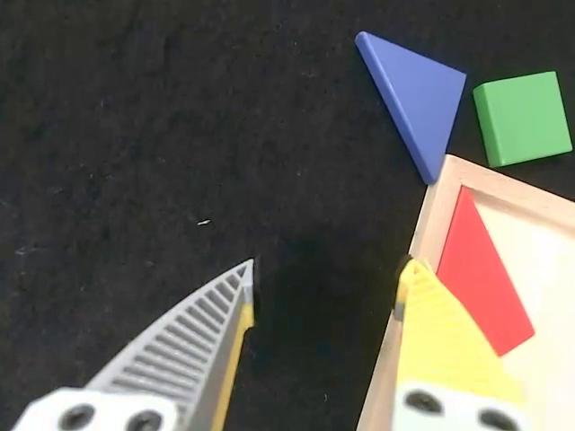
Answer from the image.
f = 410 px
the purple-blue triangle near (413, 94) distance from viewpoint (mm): 164
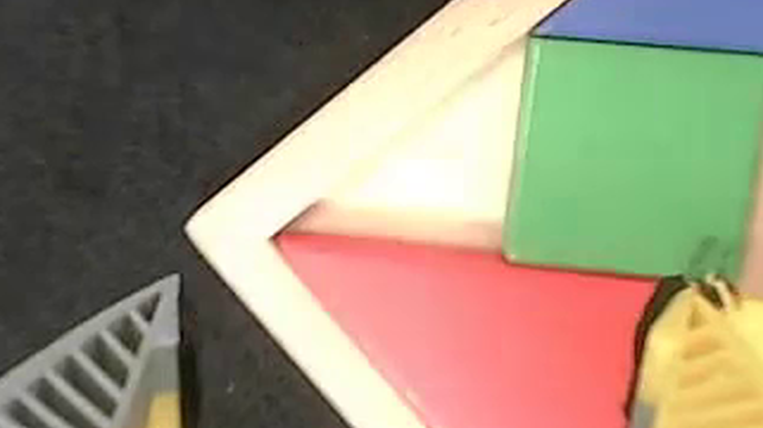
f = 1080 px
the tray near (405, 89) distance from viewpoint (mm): 165
